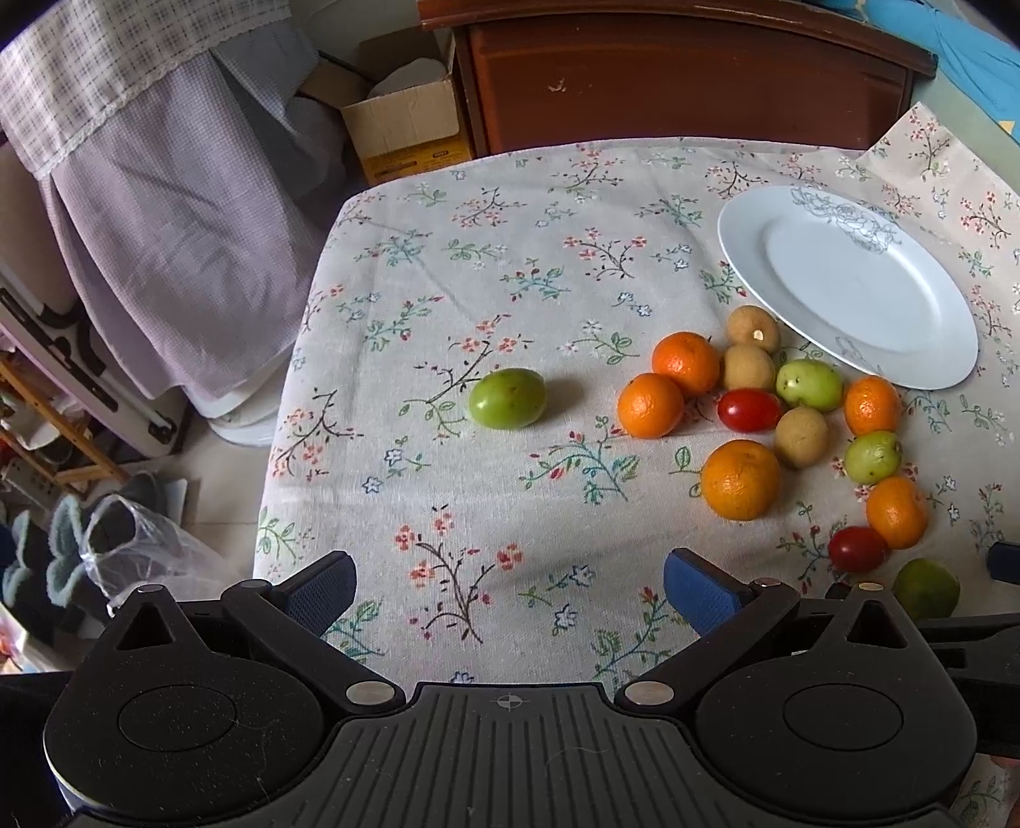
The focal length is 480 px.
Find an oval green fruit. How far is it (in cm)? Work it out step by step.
Location: (507, 397)
Edge pixels: (468, 399), (547, 399)
Size in pixels = 547 - 468 = 79 px
Physical size: about 3.5 cm
Distance from the camera = focal length * physical size / size in pixels = 480 * 3.5 / 79 = 21.3 cm
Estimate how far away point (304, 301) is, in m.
0.502
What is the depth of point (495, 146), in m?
0.353
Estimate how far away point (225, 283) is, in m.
0.442
